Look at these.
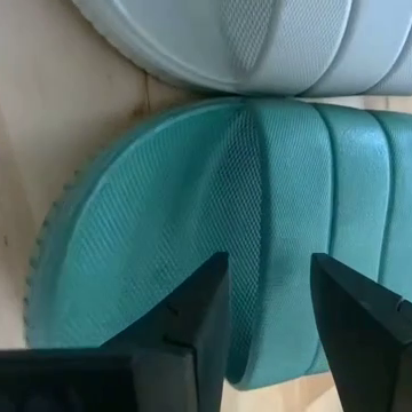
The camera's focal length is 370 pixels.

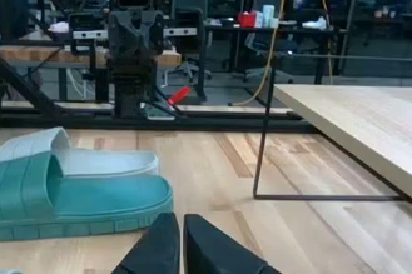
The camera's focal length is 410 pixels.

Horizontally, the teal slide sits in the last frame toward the left.
